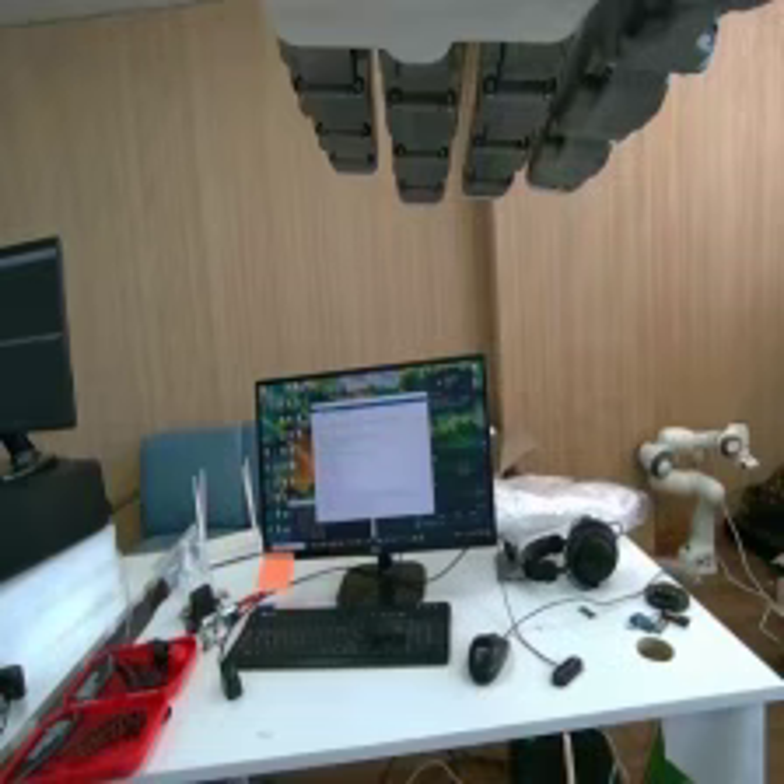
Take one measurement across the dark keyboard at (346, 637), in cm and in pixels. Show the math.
Physical size: about 44.0 cm
Endpoints: (235, 642), (449, 633)
Apparent size = sqrt((449 - 235)^2 + (642 - 633)^2) = 214 px
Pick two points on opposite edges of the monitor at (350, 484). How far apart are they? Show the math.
Physical size: about 53.1 cm
Endpoints: (264, 490), (491, 475)
Apparent size = sqrt((491 - 264)^2 + (490 - 475)^2) = 227 px
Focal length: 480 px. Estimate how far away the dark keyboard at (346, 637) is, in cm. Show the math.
Distance = focal length * physical size / apparent size = 480 * 44.0 / 214 = 98.7 cm
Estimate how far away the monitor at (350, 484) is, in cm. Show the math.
Distance = focal length * physical size / apparent size = 480 * 53.1 / 227 = 112.3 cm
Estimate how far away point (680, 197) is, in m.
2.699
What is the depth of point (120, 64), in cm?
275.7
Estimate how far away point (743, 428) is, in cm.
256.5
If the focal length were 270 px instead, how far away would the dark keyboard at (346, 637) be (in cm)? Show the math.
Distance = focal length * physical size / apparent size = 270 * 44.0 / 214 = 55.5 cm
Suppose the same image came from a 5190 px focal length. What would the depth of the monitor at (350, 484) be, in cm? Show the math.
Distance = focal length * physical size / apparent size = 5190 * 53.1 / 227 = 1214.0 cm
